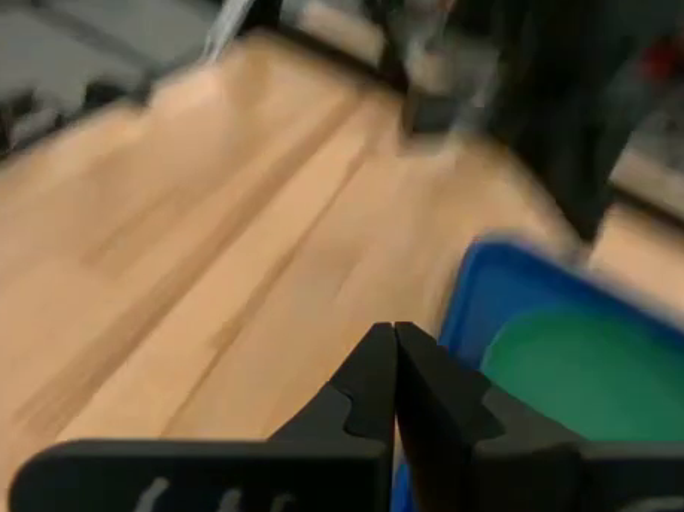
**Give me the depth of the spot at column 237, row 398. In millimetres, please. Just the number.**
290

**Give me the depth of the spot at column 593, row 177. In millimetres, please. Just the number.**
250

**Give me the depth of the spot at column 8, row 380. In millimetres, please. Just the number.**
256

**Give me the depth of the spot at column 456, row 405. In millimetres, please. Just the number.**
67

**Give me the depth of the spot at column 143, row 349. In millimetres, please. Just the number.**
292

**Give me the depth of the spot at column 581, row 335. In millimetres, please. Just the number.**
390

